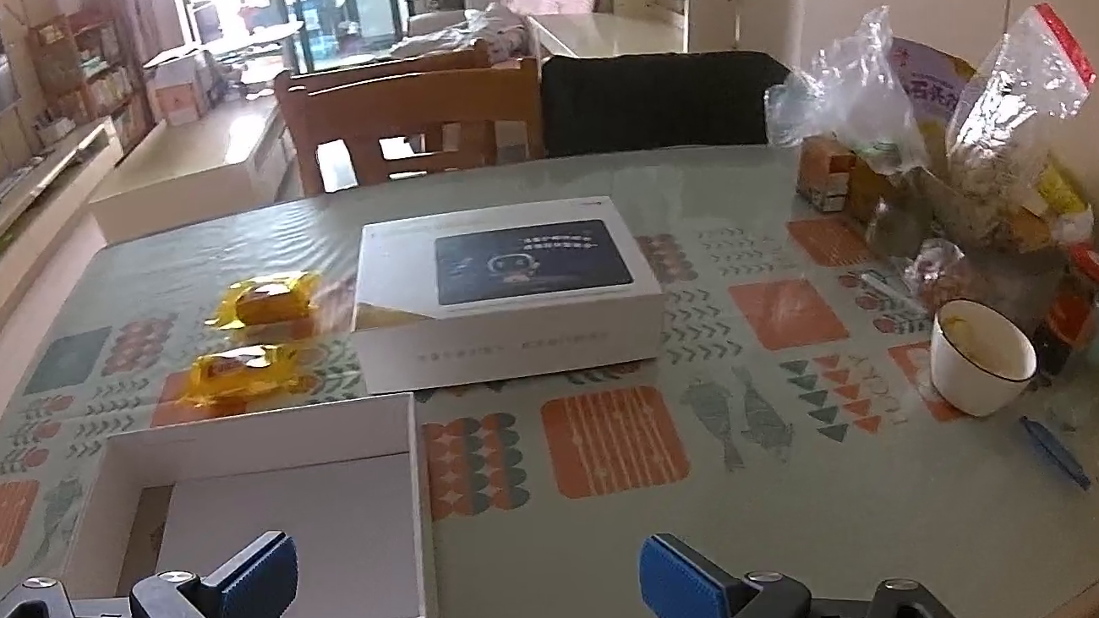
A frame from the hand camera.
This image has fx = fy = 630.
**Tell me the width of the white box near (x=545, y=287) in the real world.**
Around 24.8 centimeters across.

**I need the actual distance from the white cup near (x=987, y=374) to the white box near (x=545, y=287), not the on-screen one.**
It comes to 39.3 centimeters.

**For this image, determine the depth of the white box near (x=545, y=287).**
The depth is 50.3 centimeters.

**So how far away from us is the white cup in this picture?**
Around 39.0 centimeters.

